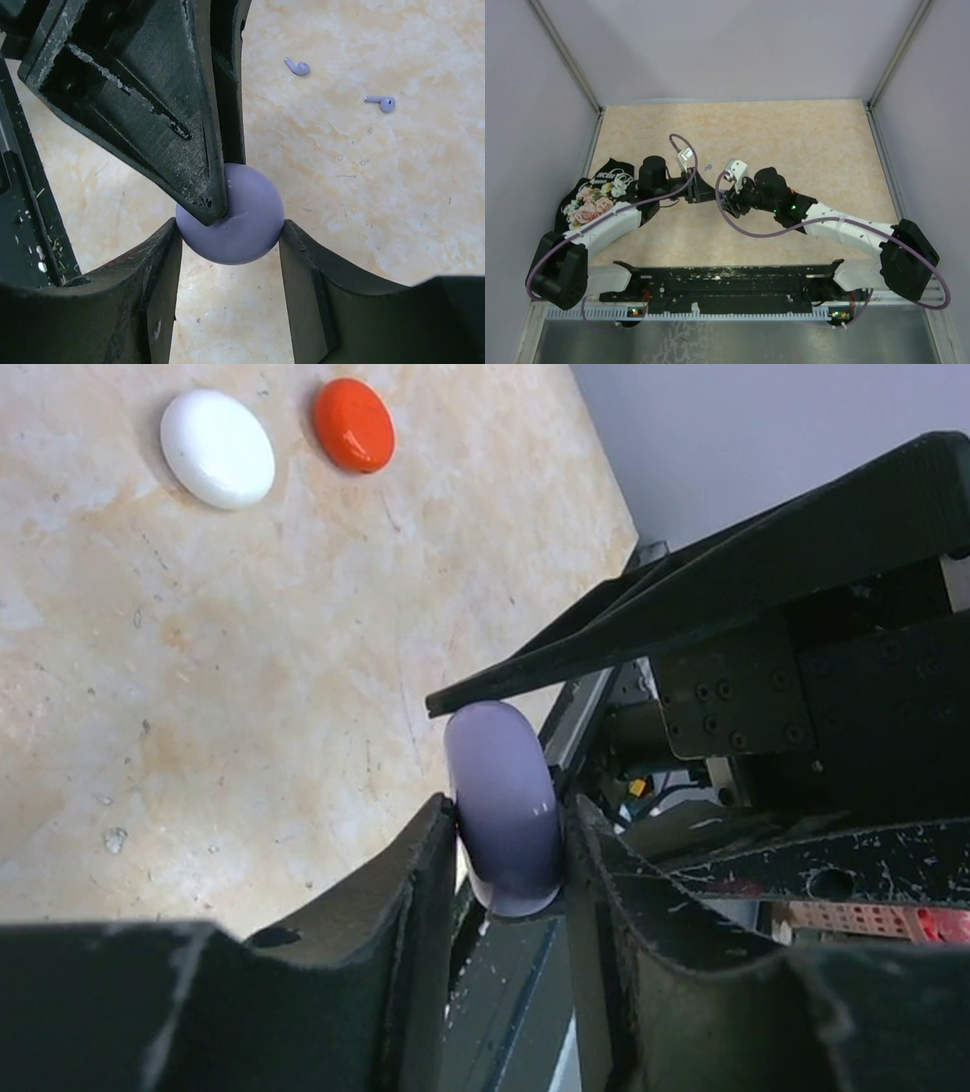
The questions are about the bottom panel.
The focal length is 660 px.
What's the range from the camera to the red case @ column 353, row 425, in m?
0.347 metres.

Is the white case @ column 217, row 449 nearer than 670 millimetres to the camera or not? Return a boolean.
True

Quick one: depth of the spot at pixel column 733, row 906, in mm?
734 millimetres.

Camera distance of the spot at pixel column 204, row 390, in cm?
28.1 centimetres.

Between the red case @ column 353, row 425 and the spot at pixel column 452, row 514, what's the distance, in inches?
4.2 inches.

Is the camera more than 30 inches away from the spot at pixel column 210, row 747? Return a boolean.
False

